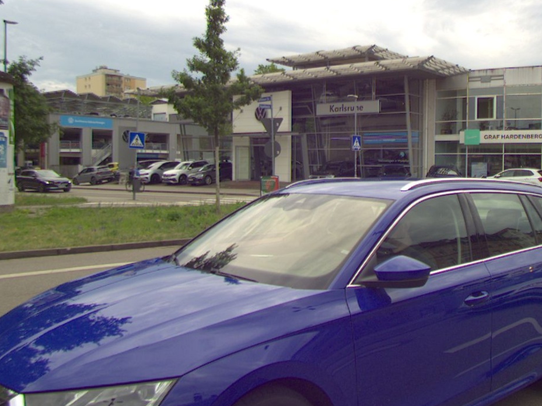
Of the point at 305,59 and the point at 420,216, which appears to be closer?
the point at 420,216

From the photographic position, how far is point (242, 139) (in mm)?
42321

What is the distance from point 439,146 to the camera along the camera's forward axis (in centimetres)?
3693

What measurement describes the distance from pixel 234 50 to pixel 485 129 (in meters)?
22.1

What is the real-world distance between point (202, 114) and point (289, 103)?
22.8 m

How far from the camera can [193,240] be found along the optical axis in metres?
3.80

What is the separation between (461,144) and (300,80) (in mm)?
11303

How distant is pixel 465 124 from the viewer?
127 ft

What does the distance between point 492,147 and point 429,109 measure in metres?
5.46

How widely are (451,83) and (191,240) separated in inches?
1372

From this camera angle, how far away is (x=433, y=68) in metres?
33.8

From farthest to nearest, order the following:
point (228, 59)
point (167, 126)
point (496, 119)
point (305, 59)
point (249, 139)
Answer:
1. point (167, 126)
2. point (305, 59)
3. point (249, 139)
4. point (496, 119)
5. point (228, 59)

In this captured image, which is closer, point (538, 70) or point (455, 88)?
point (538, 70)

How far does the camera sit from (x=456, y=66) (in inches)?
1318

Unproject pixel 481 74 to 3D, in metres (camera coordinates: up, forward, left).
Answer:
(7.51, 34.39, -12.88)

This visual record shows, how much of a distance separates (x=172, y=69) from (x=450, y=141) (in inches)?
987

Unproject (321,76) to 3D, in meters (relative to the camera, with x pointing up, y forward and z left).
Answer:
(7.92, 37.23, -3.35)

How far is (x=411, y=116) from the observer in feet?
117

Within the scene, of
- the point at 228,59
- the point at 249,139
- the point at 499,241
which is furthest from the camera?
the point at 249,139

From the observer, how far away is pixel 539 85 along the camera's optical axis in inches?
1334

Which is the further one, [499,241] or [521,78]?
[521,78]

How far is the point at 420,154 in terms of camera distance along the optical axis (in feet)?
123

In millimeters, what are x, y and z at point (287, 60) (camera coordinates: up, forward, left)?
(11795, 49267, -1502)
